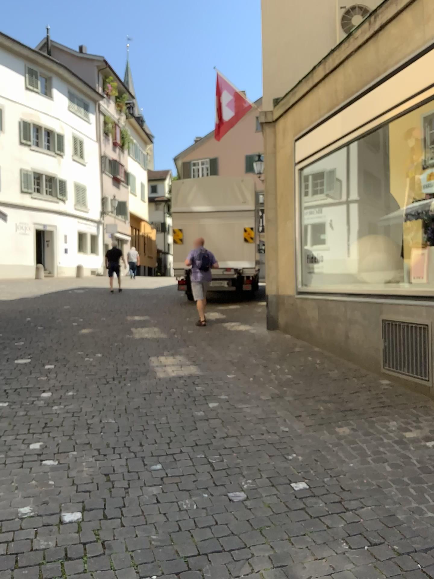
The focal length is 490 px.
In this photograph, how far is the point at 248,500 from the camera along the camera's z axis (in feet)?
9.23

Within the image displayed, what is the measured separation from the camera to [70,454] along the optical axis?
3.35 m

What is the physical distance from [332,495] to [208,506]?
0.75 metres

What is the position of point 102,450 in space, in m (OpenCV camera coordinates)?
(-0.82, 1.15, 3.44)

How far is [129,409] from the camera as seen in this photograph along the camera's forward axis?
14.2ft

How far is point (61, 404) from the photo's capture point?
4.39 metres

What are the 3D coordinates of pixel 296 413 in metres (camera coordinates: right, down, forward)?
(0.68, 1.09, 4.22)

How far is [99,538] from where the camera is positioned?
239cm

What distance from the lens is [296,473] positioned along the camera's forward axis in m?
3.16

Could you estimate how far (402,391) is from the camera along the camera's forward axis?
15.7 feet

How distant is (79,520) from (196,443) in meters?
1.20

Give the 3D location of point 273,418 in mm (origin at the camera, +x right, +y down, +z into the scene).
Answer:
(471, 1106, 4113)

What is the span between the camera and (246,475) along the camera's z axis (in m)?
3.11

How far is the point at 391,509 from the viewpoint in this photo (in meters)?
2.73
